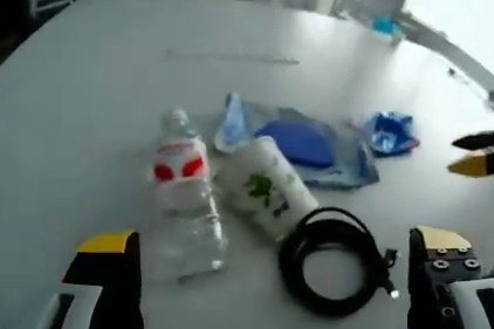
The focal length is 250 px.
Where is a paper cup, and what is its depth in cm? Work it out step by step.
Pixel: (260, 185)
Opposite edges: (234, 151), (290, 229)
Size in pixels = √((290 − 234)² + (229 − 151)²) = 96 px
True size ≈ 8.4 cm
Depth = focal length × true size / size in pixels = 250 × 8.4 / 96 = 21.9 cm
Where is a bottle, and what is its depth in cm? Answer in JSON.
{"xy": [187, 242], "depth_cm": 18.5}
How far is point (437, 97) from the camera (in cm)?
68.4
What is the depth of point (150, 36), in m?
0.509
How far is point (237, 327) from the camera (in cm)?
15.1
